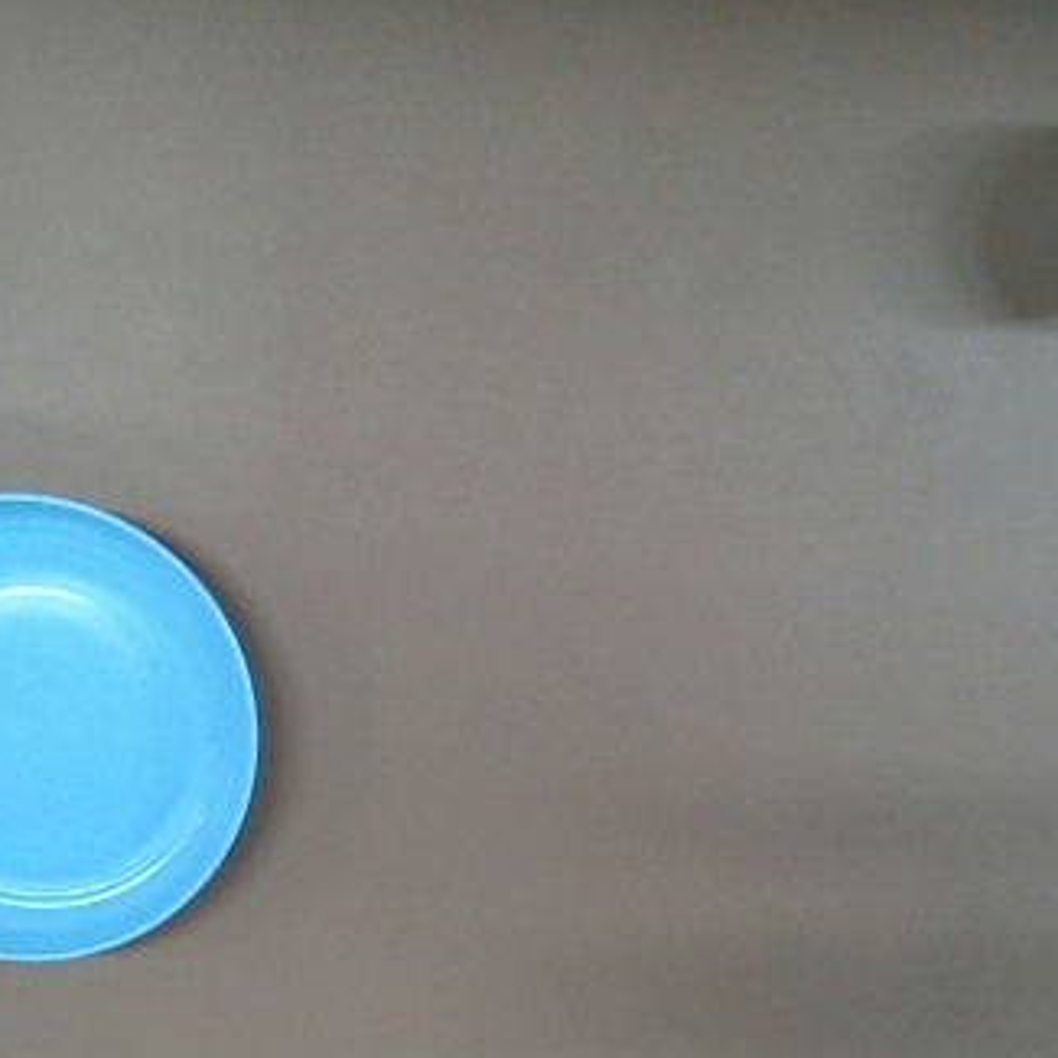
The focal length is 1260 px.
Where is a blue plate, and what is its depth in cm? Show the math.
Pixel: (27, 727)
Endpoints: (24, 496), (24, 961)
Size in pixels = 961 - 496 = 465 px
Actual size ≈ 19.9 cm
Depth = focal length × actual size / size in pixels = 1260 × 19.9 / 465 = 53.9 cm
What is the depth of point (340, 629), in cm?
54.1
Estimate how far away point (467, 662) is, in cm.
54.1
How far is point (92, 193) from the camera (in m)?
0.516
